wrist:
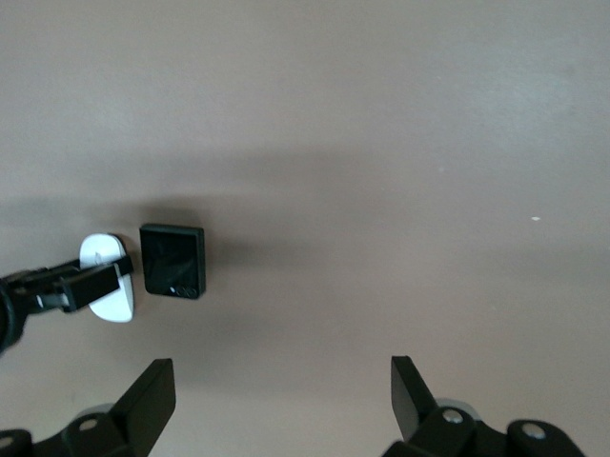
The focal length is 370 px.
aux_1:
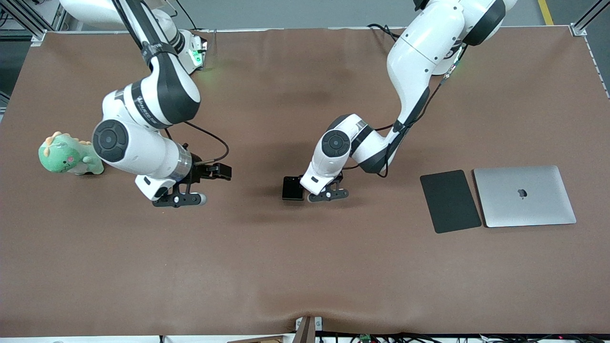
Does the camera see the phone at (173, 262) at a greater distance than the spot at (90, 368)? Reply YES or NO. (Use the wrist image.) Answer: NO
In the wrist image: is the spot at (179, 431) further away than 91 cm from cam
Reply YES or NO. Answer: NO
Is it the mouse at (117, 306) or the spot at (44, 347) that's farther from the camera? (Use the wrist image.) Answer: I'd go with the spot at (44, 347).
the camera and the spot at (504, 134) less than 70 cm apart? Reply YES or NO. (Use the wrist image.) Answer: YES
